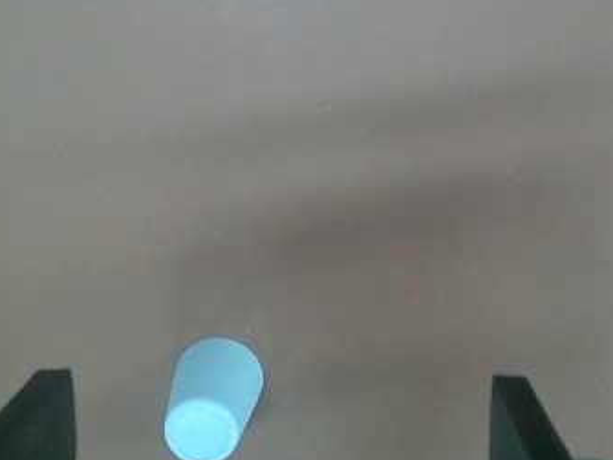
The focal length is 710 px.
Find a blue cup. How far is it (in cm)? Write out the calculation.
Position in the image: (218, 376)
Edges: (173, 389), (249, 414)
Span in pixels = sqrt((249 - 173)^2 + (414 - 389)^2) = 80 px
Real span: about 6.3 cm
Distance from the camera = focal length * real span / span in pixels = 710 * 6.3 / 80 = 55.9 cm
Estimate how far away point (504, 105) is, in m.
0.569
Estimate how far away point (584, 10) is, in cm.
55.6
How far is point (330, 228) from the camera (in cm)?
58.9
